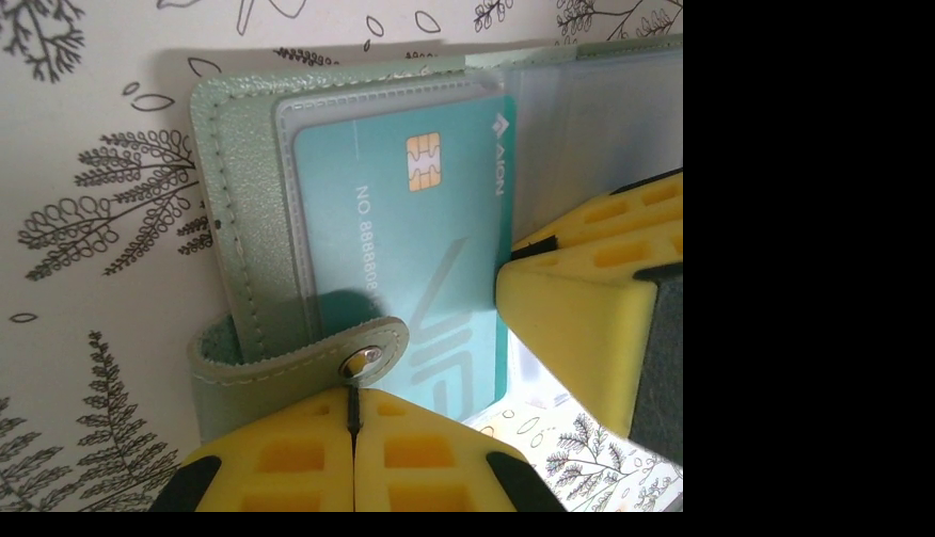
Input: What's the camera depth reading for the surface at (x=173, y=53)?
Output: About 2.6 inches
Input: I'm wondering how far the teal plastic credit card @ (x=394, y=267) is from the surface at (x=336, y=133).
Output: About 1.2 inches
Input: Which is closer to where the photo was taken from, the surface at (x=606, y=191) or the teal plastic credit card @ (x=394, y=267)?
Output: The teal plastic credit card @ (x=394, y=267)
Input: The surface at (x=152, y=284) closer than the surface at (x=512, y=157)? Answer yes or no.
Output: Yes
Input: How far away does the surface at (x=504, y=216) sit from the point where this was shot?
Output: About 4.0 inches
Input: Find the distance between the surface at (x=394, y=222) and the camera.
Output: About 3.5 inches
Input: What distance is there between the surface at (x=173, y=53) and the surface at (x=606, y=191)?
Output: About 4.9 inches
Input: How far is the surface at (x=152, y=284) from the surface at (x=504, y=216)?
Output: About 3.2 inches
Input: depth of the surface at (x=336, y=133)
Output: About 3.0 inches
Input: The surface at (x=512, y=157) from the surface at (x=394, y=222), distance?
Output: About 1.4 inches
